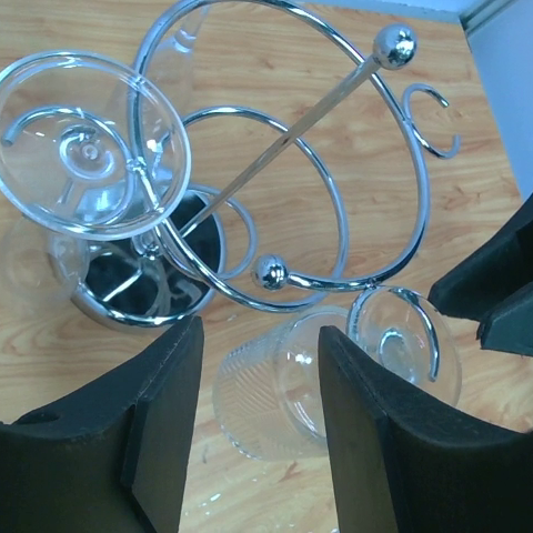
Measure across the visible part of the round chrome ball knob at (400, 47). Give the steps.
Real span ≈ 1.3 cm
Endpoints: (373, 47), (416, 47)
Apparent span = 416 - 373 = 43 px
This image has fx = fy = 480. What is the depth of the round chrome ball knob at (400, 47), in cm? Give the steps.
Distance from the camera = focal length × real span / apparent span = 480 × 1.3 / 43 = 14.5 cm
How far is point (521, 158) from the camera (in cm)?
77.8
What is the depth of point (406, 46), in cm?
14.8
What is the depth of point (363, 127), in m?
0.583
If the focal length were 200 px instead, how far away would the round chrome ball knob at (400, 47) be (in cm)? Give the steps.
Distance from the camera = focal length × real span / apparent span = 200 × 1.3 / 43 = 6.0 cm
